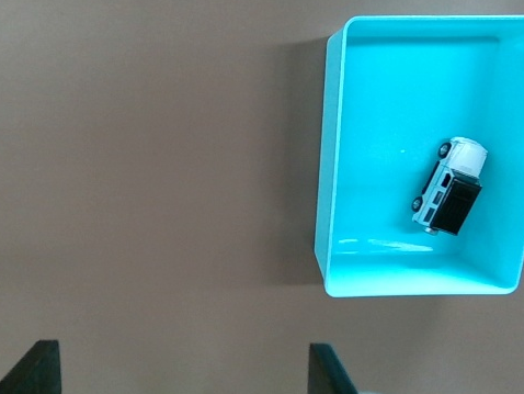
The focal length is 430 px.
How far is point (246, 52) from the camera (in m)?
0.54
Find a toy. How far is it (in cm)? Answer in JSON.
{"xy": [441, 207], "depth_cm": 54.5}
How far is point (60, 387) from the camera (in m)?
0.16
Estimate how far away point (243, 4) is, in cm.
51.9
